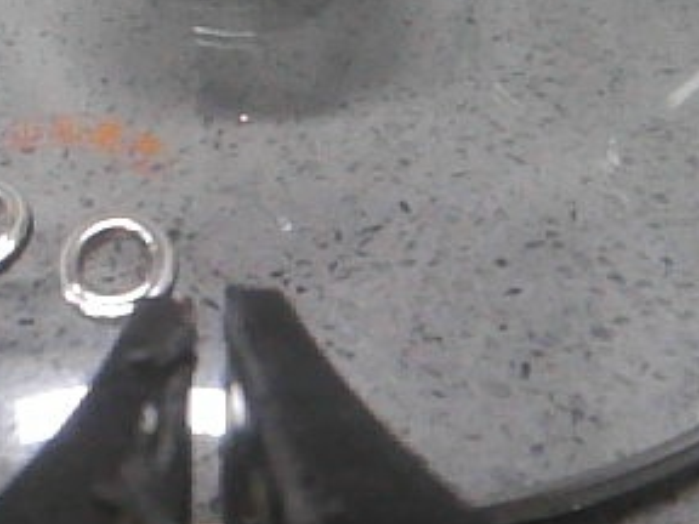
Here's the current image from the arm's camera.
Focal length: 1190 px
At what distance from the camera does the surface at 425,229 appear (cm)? 19.6
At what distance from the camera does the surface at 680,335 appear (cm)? 18.2
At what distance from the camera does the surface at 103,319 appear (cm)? 17.7
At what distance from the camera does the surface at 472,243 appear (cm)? 19.4
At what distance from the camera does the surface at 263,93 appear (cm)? 22.2
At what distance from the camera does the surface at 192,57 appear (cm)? 23.0
